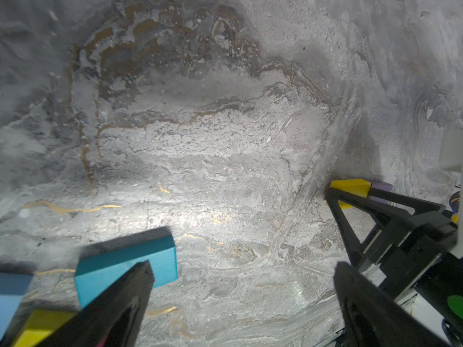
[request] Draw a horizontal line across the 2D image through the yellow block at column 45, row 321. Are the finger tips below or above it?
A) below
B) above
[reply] B)
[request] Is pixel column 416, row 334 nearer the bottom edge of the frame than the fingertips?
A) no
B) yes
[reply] B)
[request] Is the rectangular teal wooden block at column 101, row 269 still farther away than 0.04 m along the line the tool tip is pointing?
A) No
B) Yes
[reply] A)
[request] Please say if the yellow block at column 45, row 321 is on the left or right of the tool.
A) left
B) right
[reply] A)
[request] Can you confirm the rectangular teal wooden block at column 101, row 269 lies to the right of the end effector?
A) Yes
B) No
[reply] B)
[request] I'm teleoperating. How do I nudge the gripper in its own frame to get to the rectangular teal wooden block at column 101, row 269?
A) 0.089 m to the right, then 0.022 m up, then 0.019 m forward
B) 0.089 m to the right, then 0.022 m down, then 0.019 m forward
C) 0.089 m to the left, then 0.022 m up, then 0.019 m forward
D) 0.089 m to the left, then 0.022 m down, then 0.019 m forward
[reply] D)
